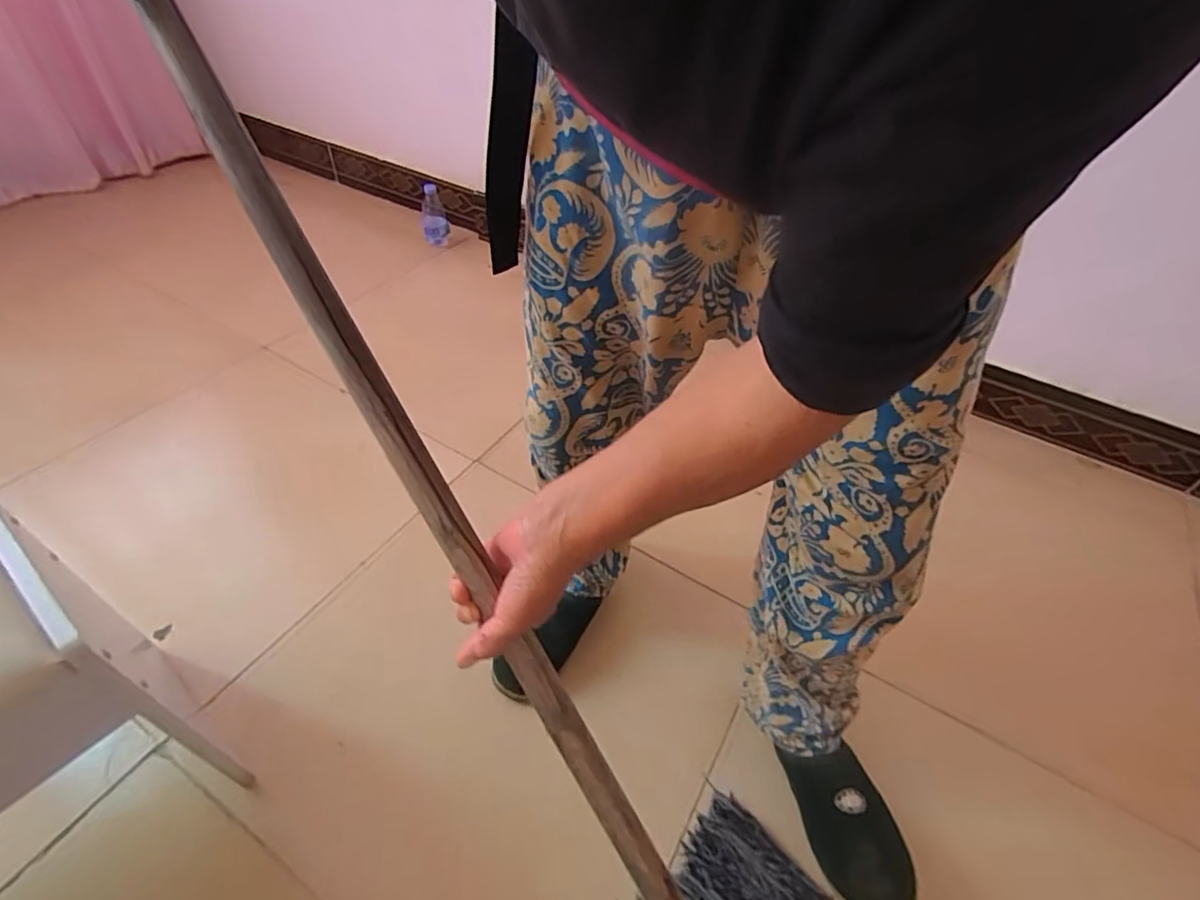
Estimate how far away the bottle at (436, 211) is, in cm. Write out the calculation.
Edge pixels: (425, 182), (441, 247)
Physical size ~ 18.8 cm
Size in pixels = sqrt((441 - 425)**2 + (247 - 182)**2) = 67 px
Focal length ~ 580 px
Distance = focal length * physical size / size in pixels = 580 * 18.8 / 67 = 162.7 cm
